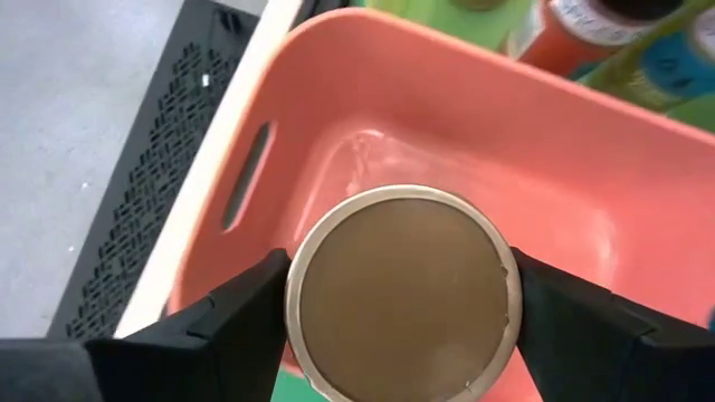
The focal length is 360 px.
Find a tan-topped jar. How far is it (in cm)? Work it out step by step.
Pixel: (402, 292)
Endpoints: (286, 293), (521, 293)
Apparent size = 521 - 286 = 235 px
True size ~ 5.8 cm
Depth = focal length * true size / apparent size = 360 * 5.8 / 235 = 8.9 cm
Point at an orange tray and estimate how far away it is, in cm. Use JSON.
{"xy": [626, 225], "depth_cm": 19.2}
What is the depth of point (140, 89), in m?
1.099
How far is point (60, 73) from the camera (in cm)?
110.6
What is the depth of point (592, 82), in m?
0.196
